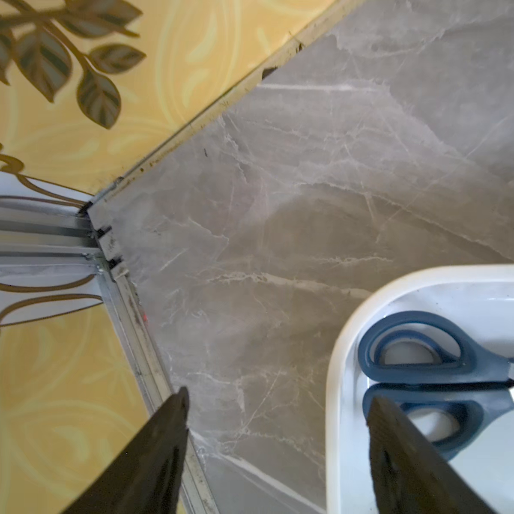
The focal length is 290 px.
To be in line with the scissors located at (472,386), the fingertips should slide 4 inches right.
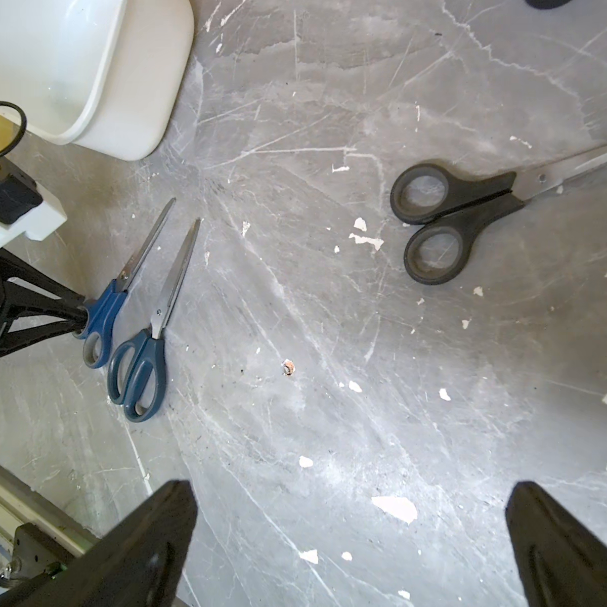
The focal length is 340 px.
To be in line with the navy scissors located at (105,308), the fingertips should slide 9 inches left.
